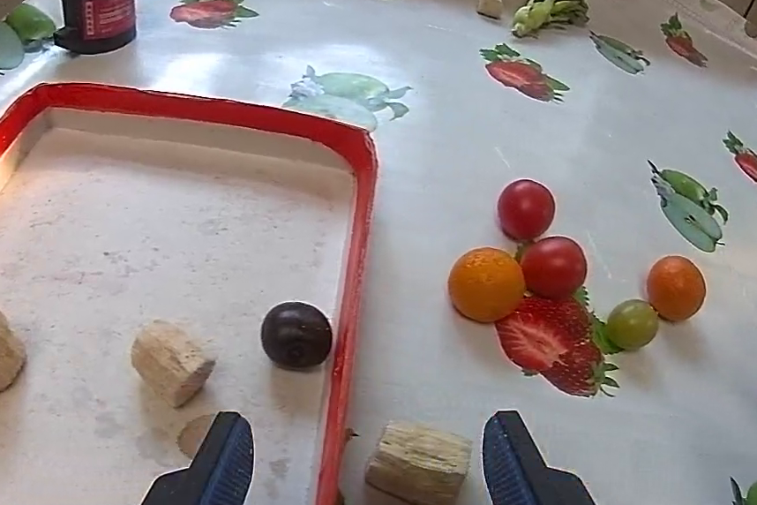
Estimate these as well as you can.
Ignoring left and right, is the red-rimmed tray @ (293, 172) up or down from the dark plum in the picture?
up

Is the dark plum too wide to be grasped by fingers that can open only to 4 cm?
nope

